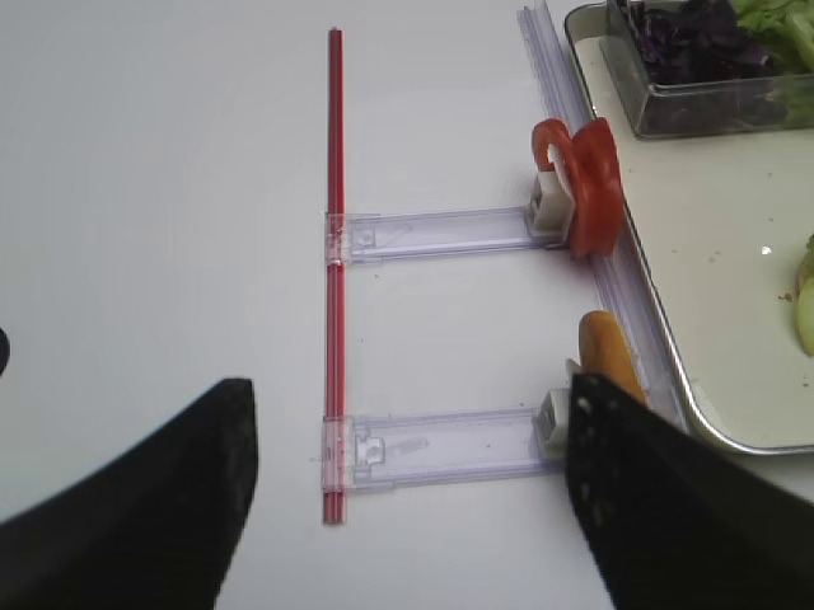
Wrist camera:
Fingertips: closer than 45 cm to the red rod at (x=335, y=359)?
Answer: yes
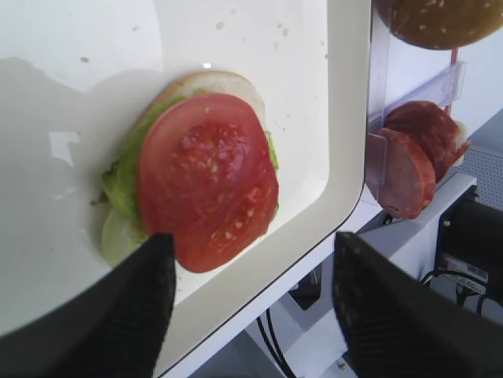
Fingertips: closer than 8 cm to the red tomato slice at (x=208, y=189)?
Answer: yes
